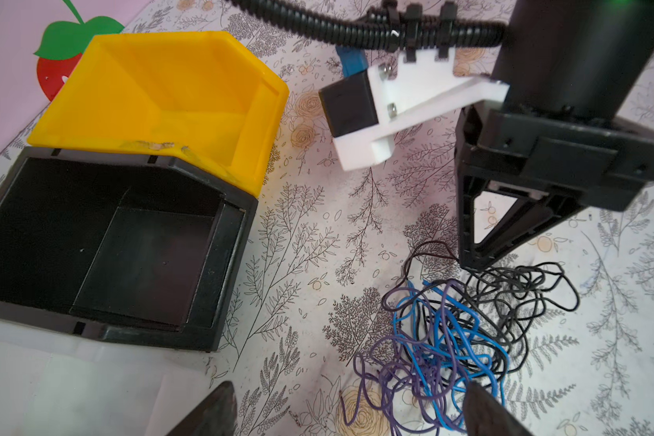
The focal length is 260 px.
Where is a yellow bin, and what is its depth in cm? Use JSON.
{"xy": [182, 96], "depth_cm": 29.3}
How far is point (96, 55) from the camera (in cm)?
24.9
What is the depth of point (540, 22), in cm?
10.2
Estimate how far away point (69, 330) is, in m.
0.156
